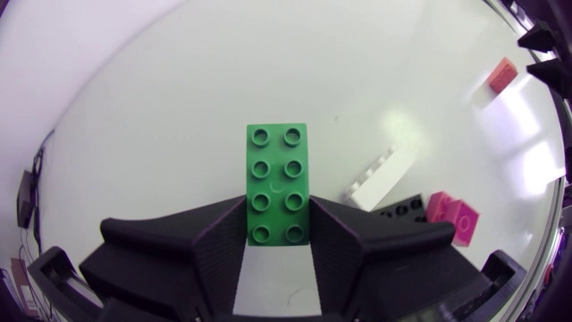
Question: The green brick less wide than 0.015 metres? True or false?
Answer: False

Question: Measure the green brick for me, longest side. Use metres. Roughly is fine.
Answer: 0.06

